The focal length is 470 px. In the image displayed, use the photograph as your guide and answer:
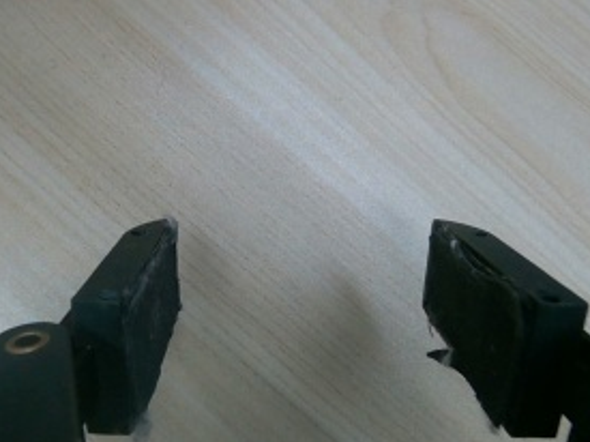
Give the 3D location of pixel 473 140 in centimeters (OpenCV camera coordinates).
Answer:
(5.2, -2.4, 14.2)

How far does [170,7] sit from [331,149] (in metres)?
0.061

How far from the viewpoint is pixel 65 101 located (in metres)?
0.117

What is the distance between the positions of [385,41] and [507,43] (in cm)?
4.2

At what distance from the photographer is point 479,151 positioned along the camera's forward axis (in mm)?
141

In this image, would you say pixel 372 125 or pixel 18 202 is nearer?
pixel 18 202

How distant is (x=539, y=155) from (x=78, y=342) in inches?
5.41

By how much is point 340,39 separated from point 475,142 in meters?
0.050

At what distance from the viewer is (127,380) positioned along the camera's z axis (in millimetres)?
65

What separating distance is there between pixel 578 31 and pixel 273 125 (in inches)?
4.41

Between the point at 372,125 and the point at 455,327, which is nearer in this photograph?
the point at 455,327

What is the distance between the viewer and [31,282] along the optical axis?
10.4 cm

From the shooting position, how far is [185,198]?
11.8cm

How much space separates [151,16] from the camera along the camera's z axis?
0.420ft

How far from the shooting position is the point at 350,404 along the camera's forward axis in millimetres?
114

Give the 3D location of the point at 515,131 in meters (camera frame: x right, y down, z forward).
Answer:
(0.066, -0.027, 0.146)

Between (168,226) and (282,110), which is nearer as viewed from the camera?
(168,226)

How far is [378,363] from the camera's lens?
11.8cm

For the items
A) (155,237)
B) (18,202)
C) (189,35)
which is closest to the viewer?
(155,237)

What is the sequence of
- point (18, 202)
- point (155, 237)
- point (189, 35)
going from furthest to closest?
1. point (189, 35)
2. point (18, 202)
3. point (155, 237)

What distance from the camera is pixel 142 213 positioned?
11.4 cm

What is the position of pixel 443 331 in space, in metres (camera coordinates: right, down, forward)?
(0.028, 0.021, 0.092)
